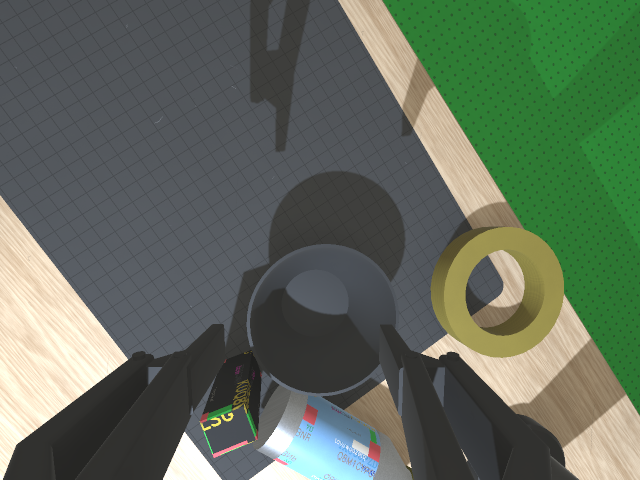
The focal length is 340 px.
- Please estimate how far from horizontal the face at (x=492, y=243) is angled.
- roughly 0 degrees
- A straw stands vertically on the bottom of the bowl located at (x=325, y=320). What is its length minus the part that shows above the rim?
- roughly 0.053 m
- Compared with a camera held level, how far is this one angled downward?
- roughly 81 degrees
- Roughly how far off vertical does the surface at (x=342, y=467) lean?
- roughly 84 degrees
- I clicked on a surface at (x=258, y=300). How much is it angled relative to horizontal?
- roughly 72 degrees
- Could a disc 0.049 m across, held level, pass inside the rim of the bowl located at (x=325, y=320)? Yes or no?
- yes
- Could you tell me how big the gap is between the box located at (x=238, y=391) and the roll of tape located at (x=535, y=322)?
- roughly 0.164 m
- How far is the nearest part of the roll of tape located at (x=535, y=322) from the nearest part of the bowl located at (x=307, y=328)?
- roughly 0.061 m
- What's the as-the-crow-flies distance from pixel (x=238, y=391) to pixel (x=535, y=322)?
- roughly 0.258 m
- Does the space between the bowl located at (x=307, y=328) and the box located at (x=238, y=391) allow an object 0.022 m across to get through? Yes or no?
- no
